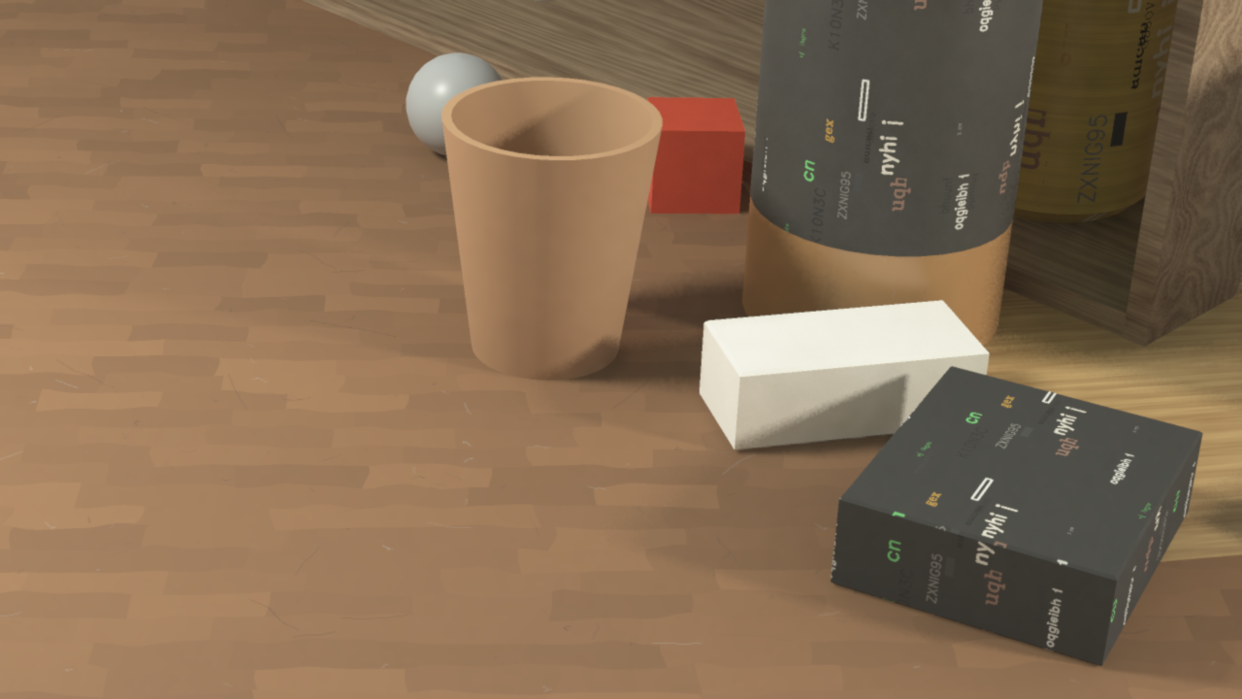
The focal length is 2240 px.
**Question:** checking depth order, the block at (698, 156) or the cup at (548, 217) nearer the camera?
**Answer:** The cup, it seems.

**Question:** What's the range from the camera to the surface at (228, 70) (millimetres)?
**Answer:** Its depth is about 944 millimetres.

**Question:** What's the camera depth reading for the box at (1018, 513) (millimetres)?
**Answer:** It's about 601 millimetres away.

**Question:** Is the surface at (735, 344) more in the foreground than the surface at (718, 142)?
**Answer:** Yep

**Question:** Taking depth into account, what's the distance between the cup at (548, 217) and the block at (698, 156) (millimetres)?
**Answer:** That's roughly 155 millimetres.

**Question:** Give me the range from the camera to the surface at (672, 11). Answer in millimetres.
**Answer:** Approximately 1008 millimetres.

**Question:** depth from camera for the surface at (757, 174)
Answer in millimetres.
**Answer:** It's roughly 738 millimetres from the lens.

